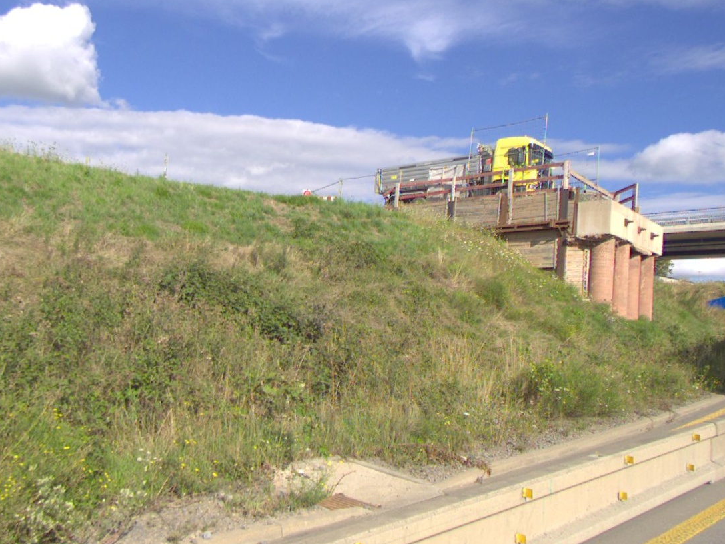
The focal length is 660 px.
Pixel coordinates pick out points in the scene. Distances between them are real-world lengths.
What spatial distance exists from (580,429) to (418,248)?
1351 cm

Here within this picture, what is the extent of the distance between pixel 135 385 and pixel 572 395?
574 centimetres

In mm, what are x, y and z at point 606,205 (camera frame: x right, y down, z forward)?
(8821, -2325, 26435)

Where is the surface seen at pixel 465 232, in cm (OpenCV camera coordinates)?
(391, -147, 2698)

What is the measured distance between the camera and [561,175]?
28.0 metres

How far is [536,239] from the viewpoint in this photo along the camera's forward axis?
27.9 metres

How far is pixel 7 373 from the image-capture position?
5285 mm

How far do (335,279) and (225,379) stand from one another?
28.7 ft

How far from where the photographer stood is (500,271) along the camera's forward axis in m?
22.4

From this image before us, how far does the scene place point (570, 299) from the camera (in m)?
24.4

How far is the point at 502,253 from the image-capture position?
2518cm

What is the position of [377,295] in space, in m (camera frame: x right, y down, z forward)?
(0.31, 0.54, 16.08)

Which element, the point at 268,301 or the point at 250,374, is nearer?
the point at 250,374

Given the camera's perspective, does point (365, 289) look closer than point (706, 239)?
Yes

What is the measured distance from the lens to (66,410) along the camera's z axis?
520 cm

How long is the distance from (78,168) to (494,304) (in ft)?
40.5

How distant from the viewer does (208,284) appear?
497 inches

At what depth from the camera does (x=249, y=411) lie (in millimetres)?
6885

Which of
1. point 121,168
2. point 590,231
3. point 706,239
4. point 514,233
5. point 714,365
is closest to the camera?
point 714,365

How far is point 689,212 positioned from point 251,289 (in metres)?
45.7

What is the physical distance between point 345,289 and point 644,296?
60.2ft

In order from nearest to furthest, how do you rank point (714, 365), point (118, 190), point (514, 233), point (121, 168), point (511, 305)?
point (714, 365)
point (118, 190)
point (511, 305)
point (121, 168)
point (514, 233)

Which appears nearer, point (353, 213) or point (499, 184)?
point (353, 213)
